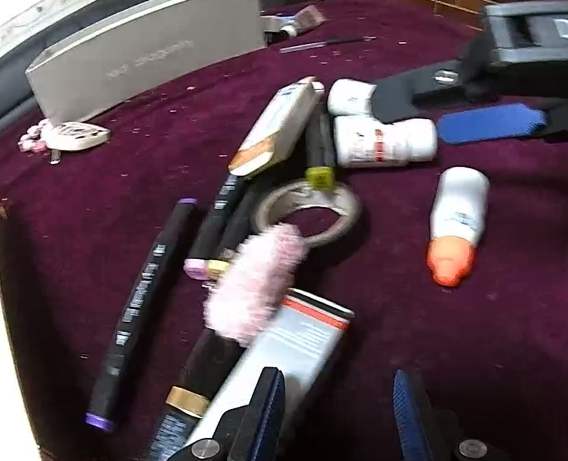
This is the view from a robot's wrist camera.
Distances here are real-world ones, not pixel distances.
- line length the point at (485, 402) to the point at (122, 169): 308 millimetres
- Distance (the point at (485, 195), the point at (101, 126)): 383 millimetres
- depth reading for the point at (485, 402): 126 millimetres
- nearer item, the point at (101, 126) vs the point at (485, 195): the point at (485, 195)
